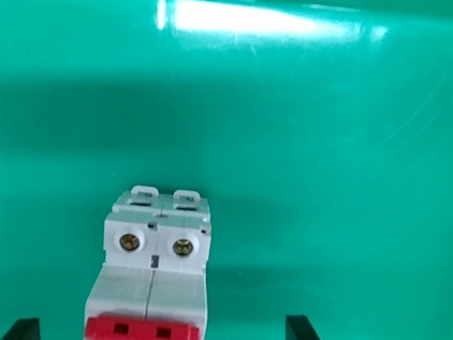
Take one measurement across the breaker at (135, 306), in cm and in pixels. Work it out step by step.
Physical size ≈ 3.5 cm
Opposite edges: (86, 303), (206, 311)
Apparent size = √((206 − 86)² + (311 − 303)²) = 120 px
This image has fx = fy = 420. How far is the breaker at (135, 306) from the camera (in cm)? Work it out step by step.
Distance = focal length × physical size / apparent size = 420 × 3.5 / 120 = 12.2 cm
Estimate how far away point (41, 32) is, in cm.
16.1
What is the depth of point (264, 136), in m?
0.170
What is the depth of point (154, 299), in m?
0.124
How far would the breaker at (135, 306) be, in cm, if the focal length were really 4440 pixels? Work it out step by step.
Distance = focal length × physical size / apparent size = 4440 × 3.5 / 120 = 129.5 cm
